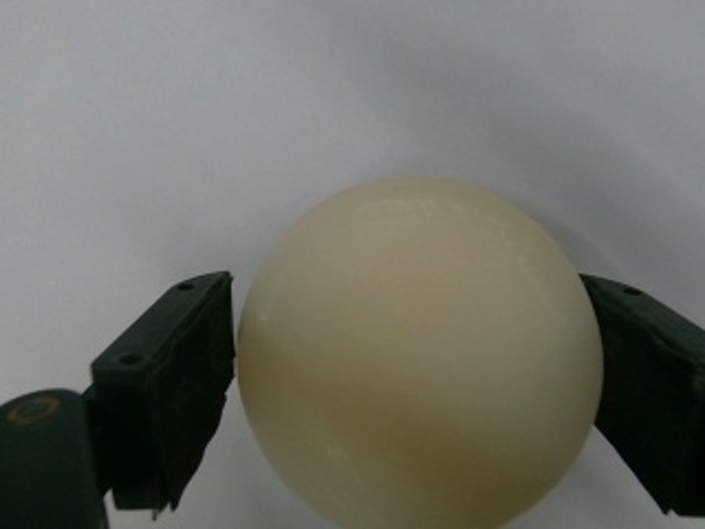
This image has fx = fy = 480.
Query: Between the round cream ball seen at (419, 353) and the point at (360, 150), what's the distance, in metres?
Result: approx. 0.060m
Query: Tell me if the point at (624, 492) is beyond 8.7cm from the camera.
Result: yes
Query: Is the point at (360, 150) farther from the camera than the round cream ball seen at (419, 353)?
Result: yes
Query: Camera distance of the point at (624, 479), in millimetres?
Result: approx. 117mm
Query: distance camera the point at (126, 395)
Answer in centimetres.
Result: approx. 6.2cm
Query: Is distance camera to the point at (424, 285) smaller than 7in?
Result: yes
